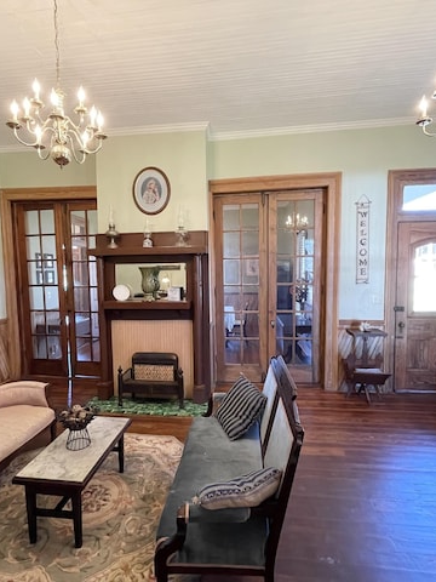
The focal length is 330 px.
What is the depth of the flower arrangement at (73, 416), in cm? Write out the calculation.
Endpoints: (57, 417), (94, 417)
Actual size: about 26.1 cm
Apparent size = 94 - 57 = 37 px
Distance = focal length * actual size / apparent size = 330 * 26.1 / 37 = 232.8 cm
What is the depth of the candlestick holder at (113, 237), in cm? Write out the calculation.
Endpoints: (110, 223), (115, 248)
Actual size: about 32.7 cm
Apparent size = sqrt((115 - 110)^2 + (248 - 223)^2) = 25 px
Distance = focal length * actual size / apparent size = 330 * 32.7 / 25 = 431.6 cm
